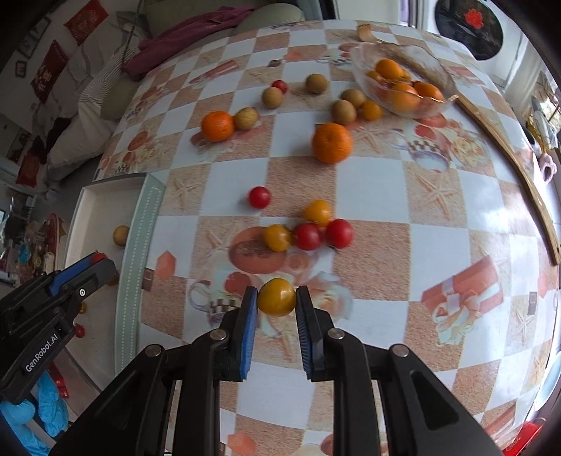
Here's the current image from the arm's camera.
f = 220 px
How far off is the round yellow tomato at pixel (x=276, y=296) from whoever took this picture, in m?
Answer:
0.111m
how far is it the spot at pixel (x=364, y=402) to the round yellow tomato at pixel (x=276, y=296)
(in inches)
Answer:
2.9in
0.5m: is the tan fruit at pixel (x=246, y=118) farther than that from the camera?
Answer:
nope
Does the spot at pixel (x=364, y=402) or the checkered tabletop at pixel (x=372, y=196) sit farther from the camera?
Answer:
the checkered tabletop at pixel (x=372, y=196)
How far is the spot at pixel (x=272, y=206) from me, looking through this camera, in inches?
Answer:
7.5in
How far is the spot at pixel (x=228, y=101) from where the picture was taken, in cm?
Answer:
24.5cm
